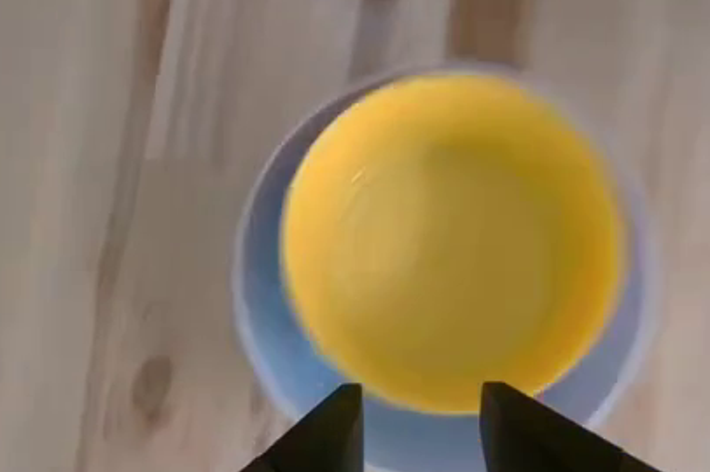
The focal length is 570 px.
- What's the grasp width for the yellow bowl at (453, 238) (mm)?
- 117 mm.
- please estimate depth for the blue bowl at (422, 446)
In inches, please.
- 8.5 in.
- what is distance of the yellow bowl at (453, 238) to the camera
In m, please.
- 0.232 m.
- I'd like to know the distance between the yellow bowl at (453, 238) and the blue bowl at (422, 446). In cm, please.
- 8.4 cm.
